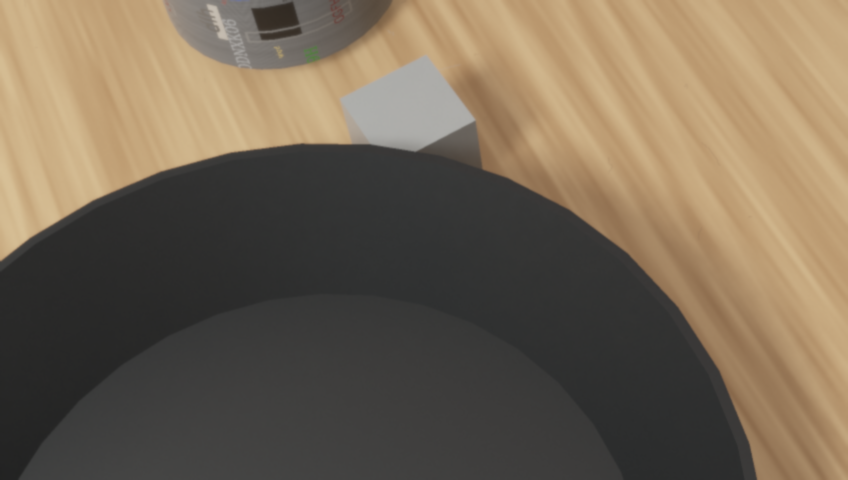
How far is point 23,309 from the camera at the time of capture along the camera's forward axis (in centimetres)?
40.8

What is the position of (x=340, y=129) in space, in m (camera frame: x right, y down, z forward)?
(-0.028, -0.037, 0.472)

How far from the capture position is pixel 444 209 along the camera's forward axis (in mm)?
410

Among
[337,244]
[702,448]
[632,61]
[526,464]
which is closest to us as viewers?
[702,448]

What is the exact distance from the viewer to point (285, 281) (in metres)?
0.432

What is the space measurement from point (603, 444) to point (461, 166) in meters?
0.088

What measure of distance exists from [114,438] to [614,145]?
18.0 cm

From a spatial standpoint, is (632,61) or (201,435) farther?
(632,61)

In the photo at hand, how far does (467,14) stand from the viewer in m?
0.492

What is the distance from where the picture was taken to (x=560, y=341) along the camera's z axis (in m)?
0.403

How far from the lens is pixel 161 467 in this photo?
409 mm

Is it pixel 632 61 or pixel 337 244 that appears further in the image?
pixel 632 61

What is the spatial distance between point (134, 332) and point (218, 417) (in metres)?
0.038

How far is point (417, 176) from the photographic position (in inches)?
16.06

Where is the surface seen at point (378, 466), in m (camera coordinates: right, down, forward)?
(-0.013, 0.064, 0.401)

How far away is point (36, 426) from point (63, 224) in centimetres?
6.0

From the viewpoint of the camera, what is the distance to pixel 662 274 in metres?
0.428

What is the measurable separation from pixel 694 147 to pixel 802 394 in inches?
3.57

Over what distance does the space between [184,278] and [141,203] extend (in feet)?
0.091

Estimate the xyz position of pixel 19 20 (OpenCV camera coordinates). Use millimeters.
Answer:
(-147, -80, 516)

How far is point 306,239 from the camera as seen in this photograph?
0.425 m

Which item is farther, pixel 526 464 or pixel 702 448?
pixel 526 464

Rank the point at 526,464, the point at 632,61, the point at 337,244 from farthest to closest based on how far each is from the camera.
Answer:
1. the point at 632,61
2. the point at 337,244
3. the point at 526,464
